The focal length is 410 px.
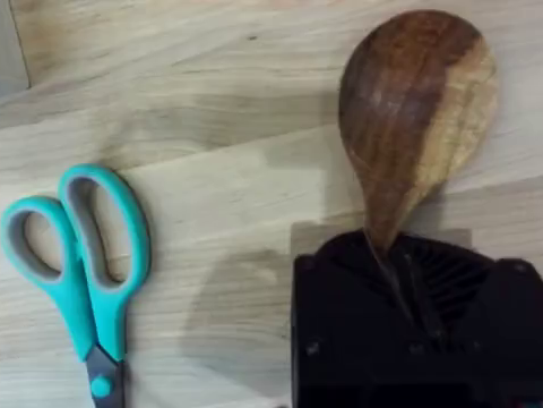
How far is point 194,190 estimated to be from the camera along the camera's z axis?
216 millimetres

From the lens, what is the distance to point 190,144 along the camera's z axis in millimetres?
213

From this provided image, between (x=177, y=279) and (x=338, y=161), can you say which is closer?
(x=338, y=161)

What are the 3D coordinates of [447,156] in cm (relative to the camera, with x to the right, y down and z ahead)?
(7.6, -2.0, 17.5)

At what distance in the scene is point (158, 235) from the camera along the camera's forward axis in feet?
0.73

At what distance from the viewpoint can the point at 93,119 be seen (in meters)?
0.22

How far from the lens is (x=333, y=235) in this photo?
208mm

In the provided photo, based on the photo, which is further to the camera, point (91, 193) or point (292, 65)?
point (91, 193)

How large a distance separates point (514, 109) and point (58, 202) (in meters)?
0.23

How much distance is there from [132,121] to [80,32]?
0.05 metres

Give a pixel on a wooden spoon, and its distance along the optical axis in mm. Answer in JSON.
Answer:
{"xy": [415, 108], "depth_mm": 171}

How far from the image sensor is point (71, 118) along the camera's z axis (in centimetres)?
22.0

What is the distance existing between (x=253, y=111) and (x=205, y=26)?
0.05m

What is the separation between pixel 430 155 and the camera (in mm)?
175

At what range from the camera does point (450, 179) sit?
19.8cm

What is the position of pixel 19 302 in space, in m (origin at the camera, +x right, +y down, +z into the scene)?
(-0.143, 0.056, 0.240)

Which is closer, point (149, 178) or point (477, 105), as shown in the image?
point (477, 105)

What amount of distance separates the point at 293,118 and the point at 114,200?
0.324 feet
